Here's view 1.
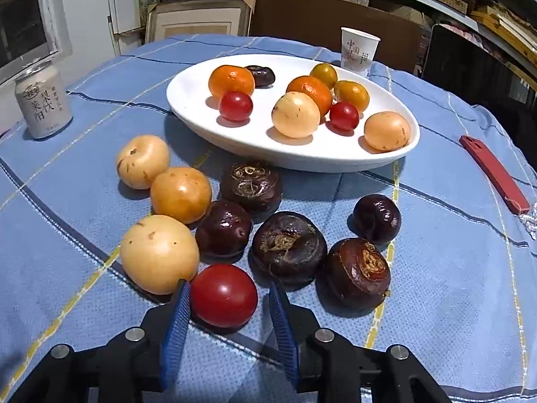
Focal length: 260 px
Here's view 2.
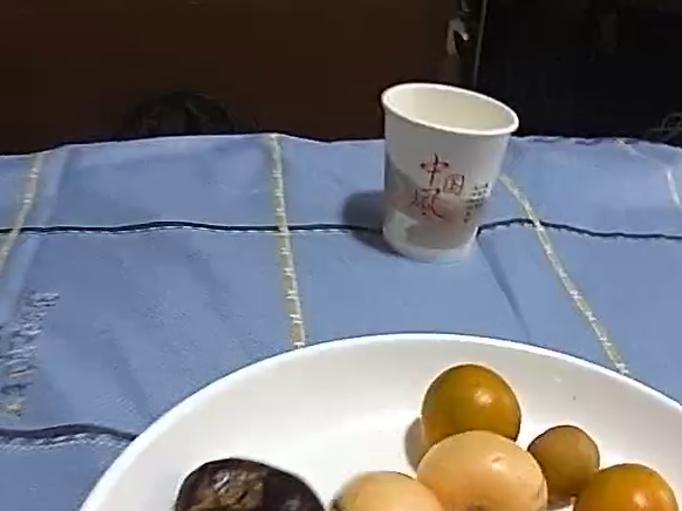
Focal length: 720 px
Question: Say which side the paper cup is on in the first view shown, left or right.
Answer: Right

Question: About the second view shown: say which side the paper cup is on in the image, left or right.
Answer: Right

